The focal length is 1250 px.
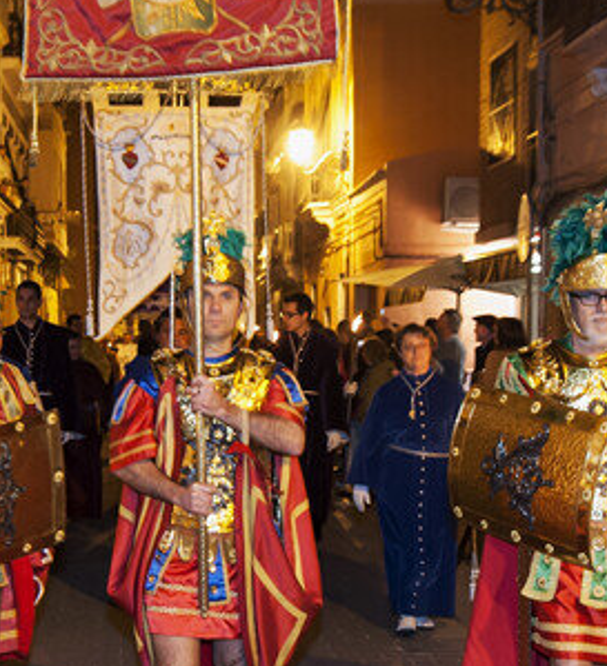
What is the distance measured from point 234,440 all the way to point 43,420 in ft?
2.62

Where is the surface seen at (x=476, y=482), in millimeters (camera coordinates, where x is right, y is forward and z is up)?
(660, 4804, -571)

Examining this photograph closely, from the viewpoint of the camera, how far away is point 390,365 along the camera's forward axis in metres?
10.7

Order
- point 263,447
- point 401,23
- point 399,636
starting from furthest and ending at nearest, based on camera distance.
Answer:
point 401,23 > point 399,636 > point 263,447

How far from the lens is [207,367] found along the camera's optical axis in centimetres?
463

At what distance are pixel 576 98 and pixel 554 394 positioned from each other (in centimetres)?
1045

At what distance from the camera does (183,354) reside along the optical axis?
15.3 ft

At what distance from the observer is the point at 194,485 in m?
4.36

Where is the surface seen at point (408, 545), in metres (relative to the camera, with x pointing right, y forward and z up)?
(0.65, 7.92, -1.33)

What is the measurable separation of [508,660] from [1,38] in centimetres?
2537

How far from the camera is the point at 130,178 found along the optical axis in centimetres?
629

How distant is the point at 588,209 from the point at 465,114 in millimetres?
20508

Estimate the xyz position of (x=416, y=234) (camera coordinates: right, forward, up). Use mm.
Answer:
(2054, 22717, 1798)

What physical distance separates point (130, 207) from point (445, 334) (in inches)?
300

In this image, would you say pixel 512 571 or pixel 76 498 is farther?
pixel 76 498

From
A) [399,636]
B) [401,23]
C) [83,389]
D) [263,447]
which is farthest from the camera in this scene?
[401,23]

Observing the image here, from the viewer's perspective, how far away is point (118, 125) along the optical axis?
20.9 ft

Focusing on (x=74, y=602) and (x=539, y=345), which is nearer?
(x=539, y=345)

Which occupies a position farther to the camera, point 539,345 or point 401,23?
point 401,23

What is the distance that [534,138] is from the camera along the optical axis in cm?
1649

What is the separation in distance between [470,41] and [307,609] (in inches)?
840

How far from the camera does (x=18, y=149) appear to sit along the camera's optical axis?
3659cm

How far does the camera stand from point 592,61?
41.9ft
